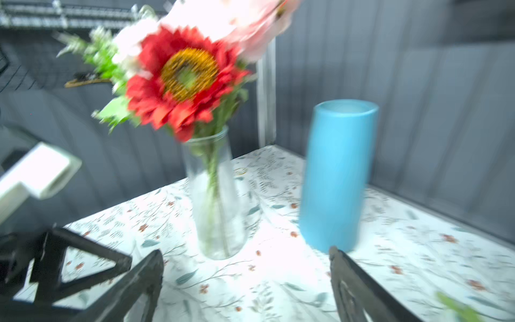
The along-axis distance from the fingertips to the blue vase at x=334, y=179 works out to 13.7 cm.
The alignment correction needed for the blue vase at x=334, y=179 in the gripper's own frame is 11.7 cm to the right and 4.4 cm down.
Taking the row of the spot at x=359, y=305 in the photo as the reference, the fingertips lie above it.
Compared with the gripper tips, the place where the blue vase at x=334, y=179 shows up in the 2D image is higher.
